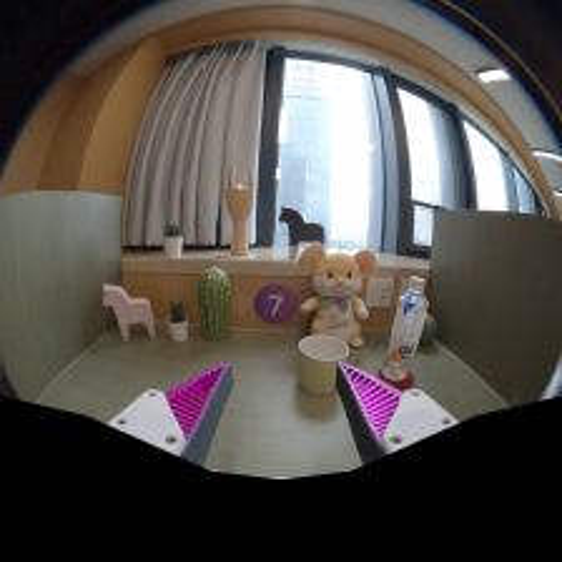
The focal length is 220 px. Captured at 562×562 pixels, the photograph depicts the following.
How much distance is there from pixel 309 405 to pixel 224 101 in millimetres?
1163

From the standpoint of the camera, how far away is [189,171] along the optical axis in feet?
2.485

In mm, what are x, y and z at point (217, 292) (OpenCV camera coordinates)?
(-154, 29, 509)

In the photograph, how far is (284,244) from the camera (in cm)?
113.0

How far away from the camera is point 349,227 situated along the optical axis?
1214 millimetres

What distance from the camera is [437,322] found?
53.9 cm

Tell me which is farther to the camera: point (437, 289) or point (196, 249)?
point (196, 249)

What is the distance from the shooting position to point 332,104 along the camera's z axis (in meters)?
1.012

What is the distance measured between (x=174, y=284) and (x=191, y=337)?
163 millimetres

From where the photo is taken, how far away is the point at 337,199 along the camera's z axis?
116.8 cm

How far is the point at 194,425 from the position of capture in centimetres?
7.6

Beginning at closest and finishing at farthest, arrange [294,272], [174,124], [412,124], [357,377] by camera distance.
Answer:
1. [357,377]
2. [294,272]
3. [174,124]
4. [412,124]

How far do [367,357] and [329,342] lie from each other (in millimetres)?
150

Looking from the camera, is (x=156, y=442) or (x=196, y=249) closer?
(x=156, y=442)

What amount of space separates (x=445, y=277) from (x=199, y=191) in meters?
0.932

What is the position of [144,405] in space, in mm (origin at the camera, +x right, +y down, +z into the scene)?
(-67, 61, 77)

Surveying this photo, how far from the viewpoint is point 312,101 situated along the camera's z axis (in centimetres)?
99.8

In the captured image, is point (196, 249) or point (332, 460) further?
point (196, 249)

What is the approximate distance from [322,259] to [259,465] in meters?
0.453

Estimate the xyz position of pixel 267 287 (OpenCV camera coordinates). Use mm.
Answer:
(-39, 19, 595)

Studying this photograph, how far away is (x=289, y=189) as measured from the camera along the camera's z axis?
1.124 meters

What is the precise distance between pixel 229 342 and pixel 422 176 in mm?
1451

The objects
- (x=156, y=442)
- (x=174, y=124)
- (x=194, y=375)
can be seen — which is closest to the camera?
(x=156, y=442)
